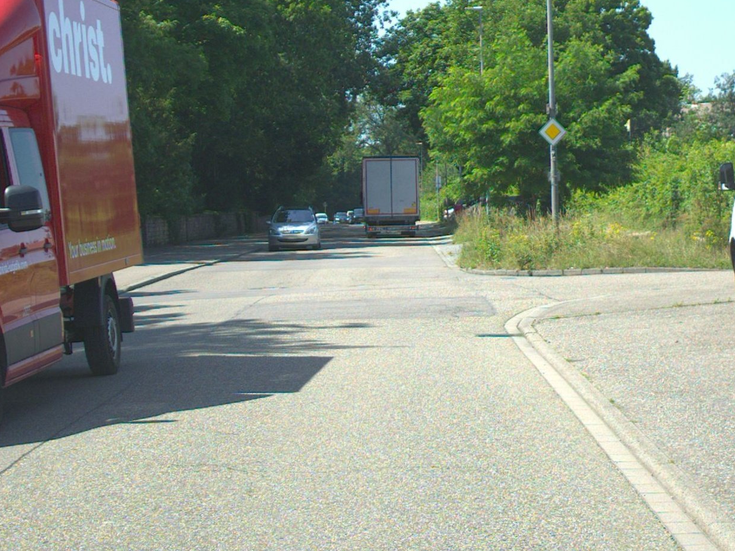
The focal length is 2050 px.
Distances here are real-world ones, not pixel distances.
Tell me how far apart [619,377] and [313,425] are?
11.8ft

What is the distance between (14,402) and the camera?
536 inches

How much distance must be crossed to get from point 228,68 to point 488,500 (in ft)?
210

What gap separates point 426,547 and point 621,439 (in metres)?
4.01

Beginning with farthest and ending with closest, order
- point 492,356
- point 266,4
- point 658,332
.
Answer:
point 266,4 → point 658,332 → point 492,356

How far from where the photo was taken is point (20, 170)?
49.5ft

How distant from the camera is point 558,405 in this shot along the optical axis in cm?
1456

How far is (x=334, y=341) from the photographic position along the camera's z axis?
2103cm

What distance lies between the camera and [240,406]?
14736 mm

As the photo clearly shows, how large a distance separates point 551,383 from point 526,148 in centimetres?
4328

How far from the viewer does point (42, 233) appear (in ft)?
48.8

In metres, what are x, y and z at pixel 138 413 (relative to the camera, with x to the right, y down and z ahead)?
(-1.60, 0.96, 14.36)

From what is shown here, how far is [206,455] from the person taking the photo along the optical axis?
39.4ft

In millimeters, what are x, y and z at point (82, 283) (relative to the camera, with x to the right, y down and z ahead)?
(-2232, 58, 16085)

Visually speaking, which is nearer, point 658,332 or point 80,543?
point 80,543

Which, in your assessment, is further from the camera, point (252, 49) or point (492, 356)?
point (252, 49)

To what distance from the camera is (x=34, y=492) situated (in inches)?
420

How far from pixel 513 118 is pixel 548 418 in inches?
1813

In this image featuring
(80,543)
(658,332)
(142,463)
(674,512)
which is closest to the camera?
(80,543)

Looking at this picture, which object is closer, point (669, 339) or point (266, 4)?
point (669, 339)

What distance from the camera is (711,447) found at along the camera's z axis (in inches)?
464

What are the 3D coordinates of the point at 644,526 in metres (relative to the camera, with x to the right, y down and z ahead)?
(1.27, 1.14, 9.36)

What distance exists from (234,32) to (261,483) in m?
66.5
